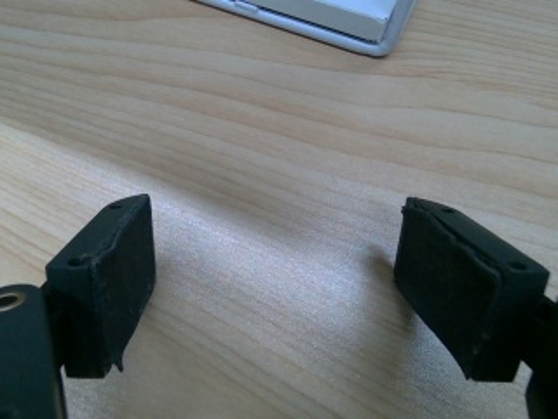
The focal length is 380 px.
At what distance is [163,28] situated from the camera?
15.1 cm

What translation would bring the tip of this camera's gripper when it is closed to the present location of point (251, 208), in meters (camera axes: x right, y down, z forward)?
(-0.007, -0.007, 0.002)

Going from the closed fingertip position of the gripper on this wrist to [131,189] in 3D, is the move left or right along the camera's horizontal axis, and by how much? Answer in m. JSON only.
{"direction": "left", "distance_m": 0.045}

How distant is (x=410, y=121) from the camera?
0.137 meters

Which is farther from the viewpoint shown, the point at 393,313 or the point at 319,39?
the point at 319,39

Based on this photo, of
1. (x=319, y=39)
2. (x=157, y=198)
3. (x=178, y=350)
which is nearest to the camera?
(x=178, y=350)

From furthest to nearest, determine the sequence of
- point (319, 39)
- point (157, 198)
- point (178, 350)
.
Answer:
point (319, 39)
point (157, 198)
point (178, 350)

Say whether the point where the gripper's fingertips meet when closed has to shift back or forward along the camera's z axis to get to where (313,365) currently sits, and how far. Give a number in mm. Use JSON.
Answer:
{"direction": "back", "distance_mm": 17}

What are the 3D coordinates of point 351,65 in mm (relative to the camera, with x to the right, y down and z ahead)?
(27, -55, 148)

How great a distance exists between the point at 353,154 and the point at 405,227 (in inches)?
1.71

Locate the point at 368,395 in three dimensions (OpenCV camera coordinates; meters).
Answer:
(0.021, 0.045, 0.093)

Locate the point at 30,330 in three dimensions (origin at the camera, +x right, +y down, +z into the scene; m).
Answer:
(-0.037, 0.018, 0.053)

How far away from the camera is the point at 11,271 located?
99 millimetres

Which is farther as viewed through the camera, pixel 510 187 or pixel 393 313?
pixel 510 187

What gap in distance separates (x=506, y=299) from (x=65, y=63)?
156mm

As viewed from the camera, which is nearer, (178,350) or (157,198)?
(178,350)

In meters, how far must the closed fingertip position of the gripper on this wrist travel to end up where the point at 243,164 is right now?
0.025

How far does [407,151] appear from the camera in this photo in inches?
5.13

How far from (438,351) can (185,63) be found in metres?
0.127

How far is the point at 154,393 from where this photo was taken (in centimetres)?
8.9

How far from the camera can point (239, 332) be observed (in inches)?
3.84

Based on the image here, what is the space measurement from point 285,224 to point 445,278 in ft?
0.159

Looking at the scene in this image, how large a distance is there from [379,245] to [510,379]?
48 mm

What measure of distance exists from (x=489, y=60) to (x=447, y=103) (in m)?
0.033

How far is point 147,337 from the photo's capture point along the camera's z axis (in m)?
0.094

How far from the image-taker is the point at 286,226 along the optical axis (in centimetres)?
11.3

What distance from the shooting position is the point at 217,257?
107mm
